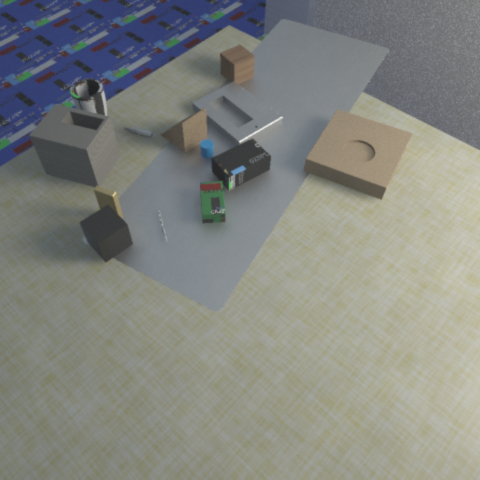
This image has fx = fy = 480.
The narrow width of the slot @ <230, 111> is 3.2 cm.
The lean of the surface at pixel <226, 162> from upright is 90 degrees.
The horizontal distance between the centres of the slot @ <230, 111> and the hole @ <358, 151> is 21.4 cm.
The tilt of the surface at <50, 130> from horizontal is 0 degrees.
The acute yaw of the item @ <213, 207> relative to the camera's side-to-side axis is 85 degrees.
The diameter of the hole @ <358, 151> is 4.7 cm.
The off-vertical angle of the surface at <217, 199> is 90 degrees.
